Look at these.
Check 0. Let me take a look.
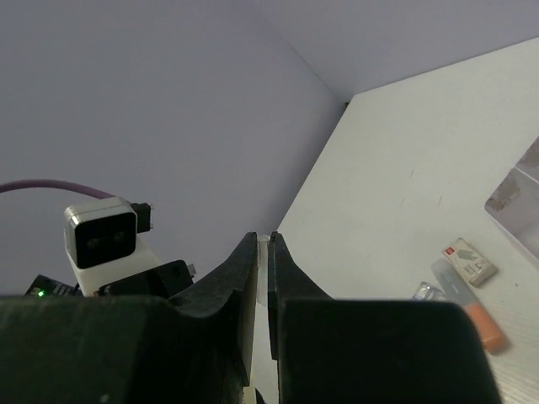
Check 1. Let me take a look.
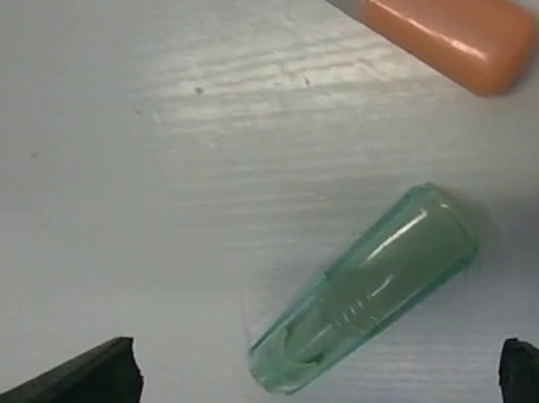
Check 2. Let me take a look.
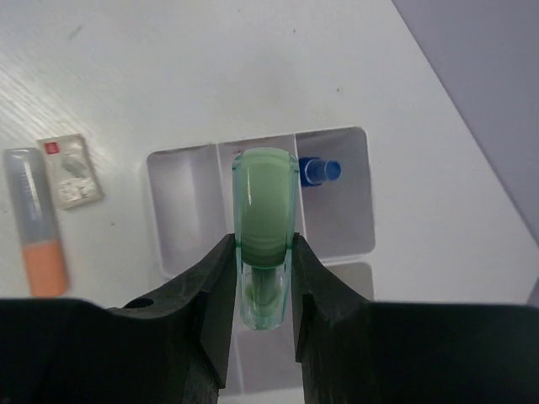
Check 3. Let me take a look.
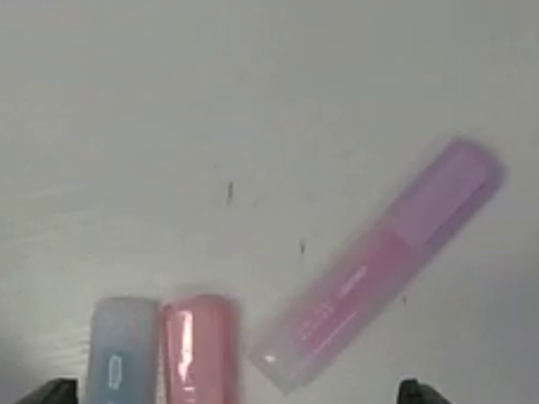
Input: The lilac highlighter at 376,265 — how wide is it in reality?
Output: 2.6 centimeters
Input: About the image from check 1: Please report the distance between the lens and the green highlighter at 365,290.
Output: 19.7 centimeters
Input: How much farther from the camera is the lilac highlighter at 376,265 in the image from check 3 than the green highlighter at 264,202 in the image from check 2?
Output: 22.7 centimeters
